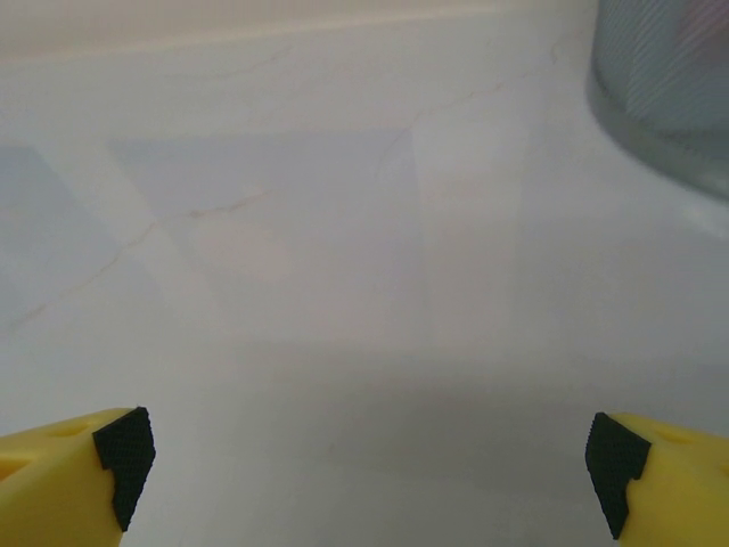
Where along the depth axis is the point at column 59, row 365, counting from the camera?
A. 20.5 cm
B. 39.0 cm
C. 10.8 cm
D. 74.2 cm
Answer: A.
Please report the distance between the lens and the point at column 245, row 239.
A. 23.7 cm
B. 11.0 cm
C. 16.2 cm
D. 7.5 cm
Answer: A.
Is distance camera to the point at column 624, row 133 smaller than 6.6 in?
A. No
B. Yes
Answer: A.
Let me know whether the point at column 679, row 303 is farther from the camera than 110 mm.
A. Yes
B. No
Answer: A.
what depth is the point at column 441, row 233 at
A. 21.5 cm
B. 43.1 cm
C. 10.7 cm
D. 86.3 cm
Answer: A.
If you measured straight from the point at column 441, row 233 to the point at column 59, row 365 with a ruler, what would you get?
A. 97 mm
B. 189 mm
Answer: B.
